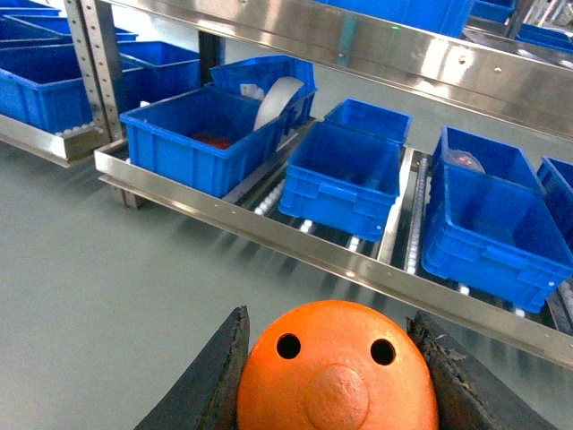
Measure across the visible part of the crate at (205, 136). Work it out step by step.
Actual span: about 44.2 cm
Endpoints: (135, 109), (265, 160)
Span in pixels = sqrt((265 - 135)^2 + (160 - 109)^2) = 140 px
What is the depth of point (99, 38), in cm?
102.6
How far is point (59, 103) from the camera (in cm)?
119.3
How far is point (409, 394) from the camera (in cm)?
7.3
